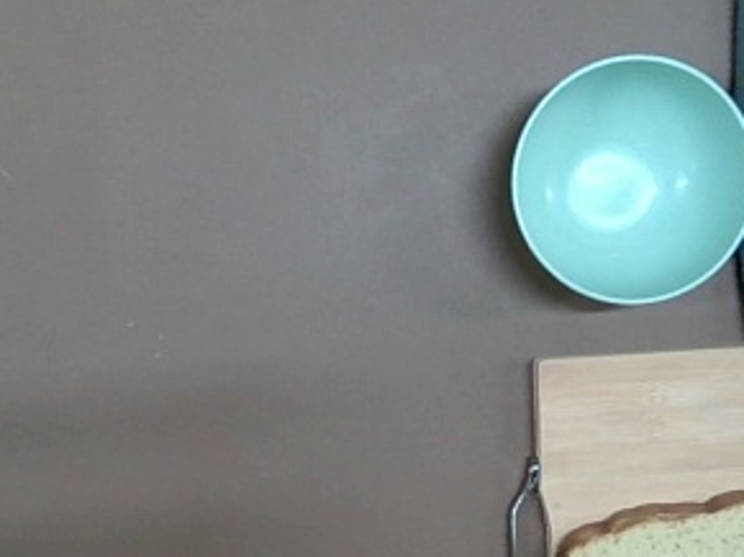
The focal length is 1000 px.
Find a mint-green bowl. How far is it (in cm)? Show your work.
Position in the image: (637, 162)
Edge pixels: (547, 268), (725, 90)
Apparent size = √((725 − 547)² + (268 − 90)²) = 252 px
Physical size ≈ 13.3 cm
Depth = focal length × physical size ÷ apparent size = 1000 × 13.3 ÷ 252 = 52.8 cm
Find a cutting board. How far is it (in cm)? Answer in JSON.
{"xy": [693, 424], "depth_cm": 58.7}
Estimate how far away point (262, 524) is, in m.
0.608
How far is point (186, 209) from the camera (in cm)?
59.1
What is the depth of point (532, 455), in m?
0.602
